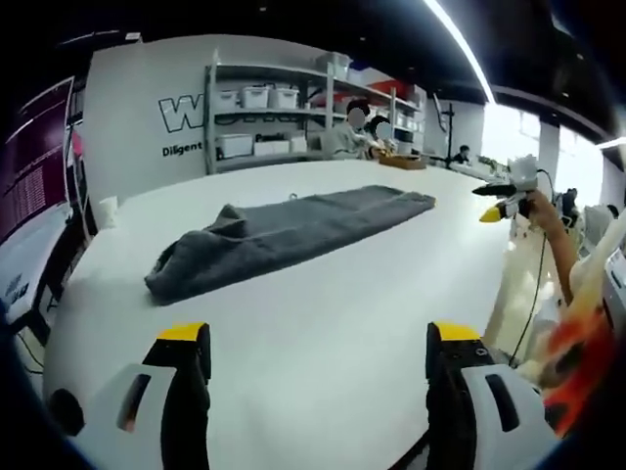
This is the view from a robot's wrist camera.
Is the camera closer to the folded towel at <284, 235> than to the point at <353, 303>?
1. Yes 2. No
2

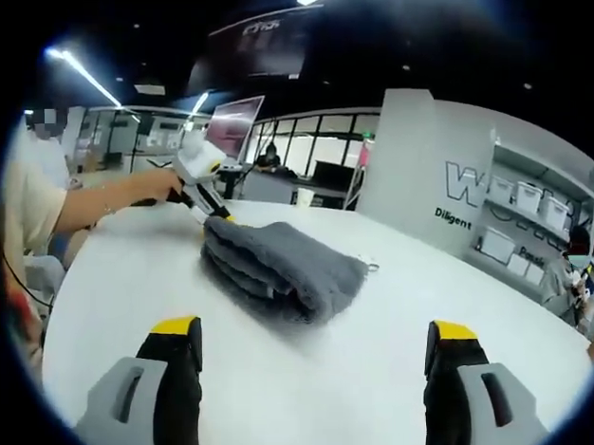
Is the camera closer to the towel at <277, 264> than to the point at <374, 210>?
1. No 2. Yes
2

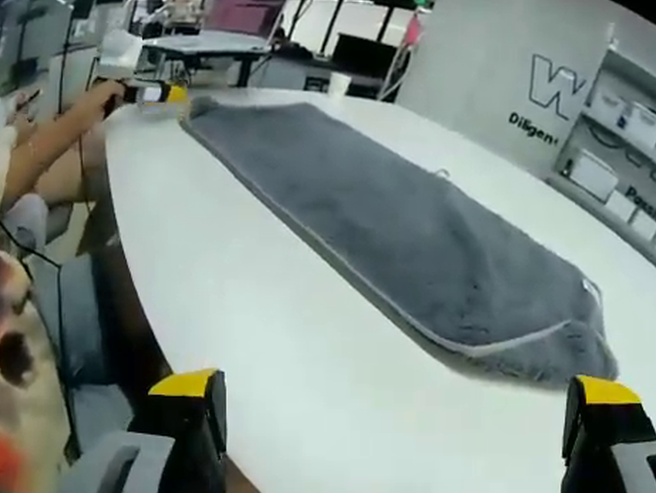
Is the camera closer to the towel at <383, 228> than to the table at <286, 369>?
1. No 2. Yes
1

